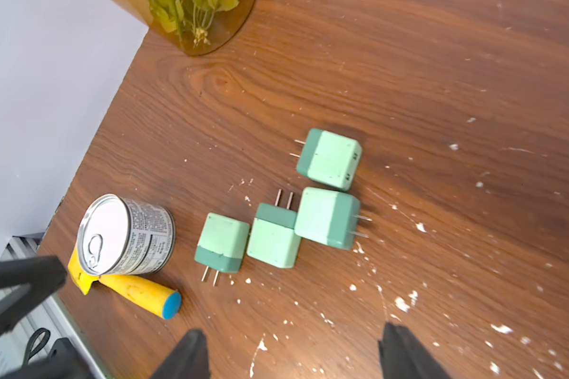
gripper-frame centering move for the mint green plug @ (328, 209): Right by 37 millimetres, down by 65 millimetres.
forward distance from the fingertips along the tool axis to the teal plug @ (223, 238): 187 millimetres.
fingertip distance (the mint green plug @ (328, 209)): 182 millimetres.
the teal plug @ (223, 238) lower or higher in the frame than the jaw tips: Higher.
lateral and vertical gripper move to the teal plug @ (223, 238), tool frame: Left by 60 millimetres, down by 111 millimetres.
